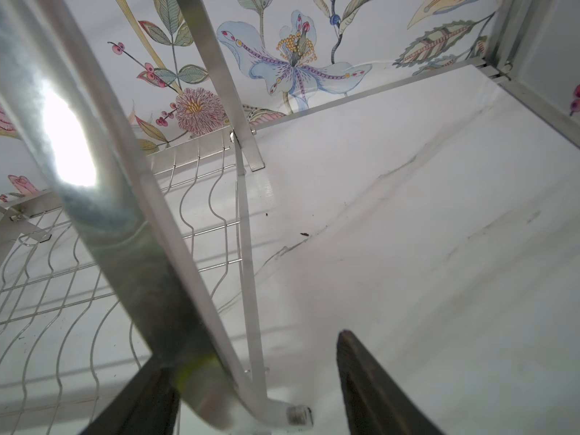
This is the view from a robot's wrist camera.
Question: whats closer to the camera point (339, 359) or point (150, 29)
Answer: Point (339, 359).

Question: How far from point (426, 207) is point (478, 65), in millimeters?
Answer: 276 millimetres.

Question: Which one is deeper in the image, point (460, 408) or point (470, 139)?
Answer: Point (470, 139).

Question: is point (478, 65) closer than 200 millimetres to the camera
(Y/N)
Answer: N.

